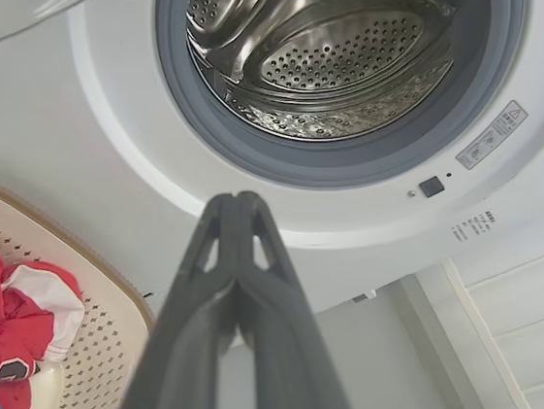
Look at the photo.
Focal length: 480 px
[request] In this picture, how far from the camera is the spot at pixel (84, 179), in cm?
[reply] 53 centimetres
[request] If you measured straight from the spot at pixel (45, 218) to the spot at pixel (75, 20) with a ruler, what would you get, in cm?
[reply] 21 centimetres
[request] I need to know which is nearer the camera, the spot at pixel (215, 43) or the spot at pixel (45, 218).
[reply] The spot at pixel (45, 218)
